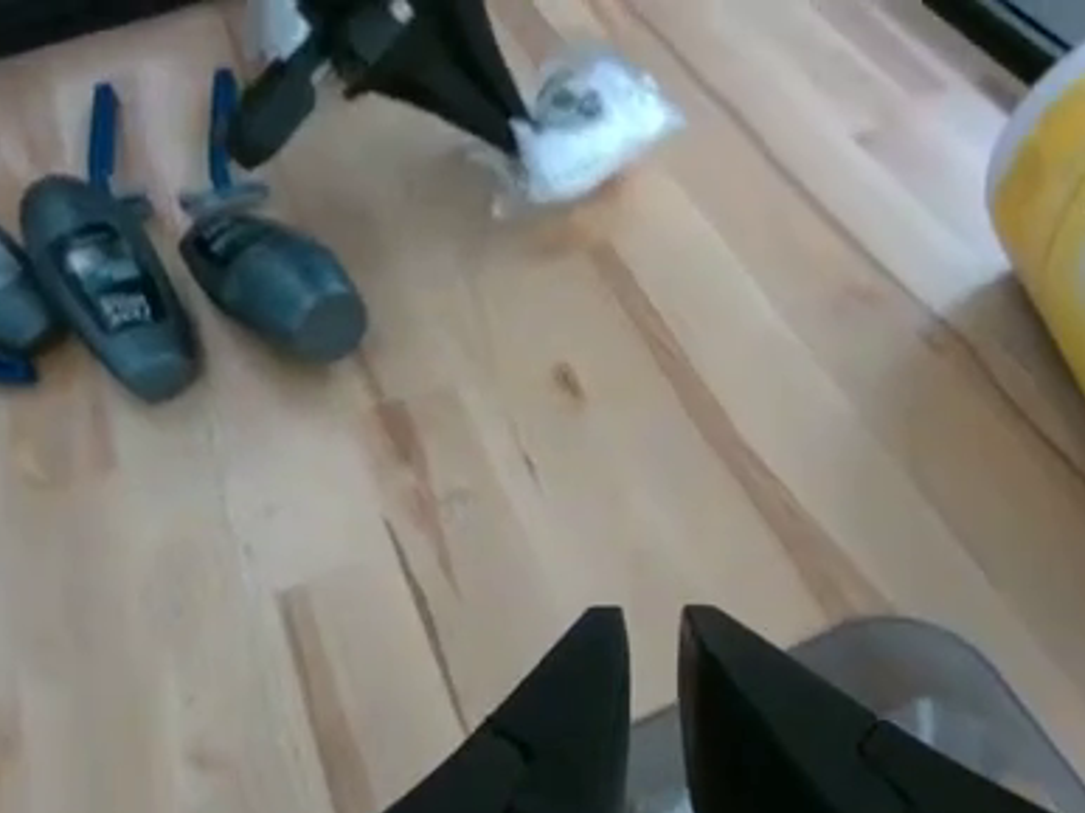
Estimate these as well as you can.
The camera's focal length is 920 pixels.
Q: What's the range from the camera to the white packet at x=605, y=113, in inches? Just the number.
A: 16.0
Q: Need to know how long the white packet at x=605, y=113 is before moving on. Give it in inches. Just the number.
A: 3.2
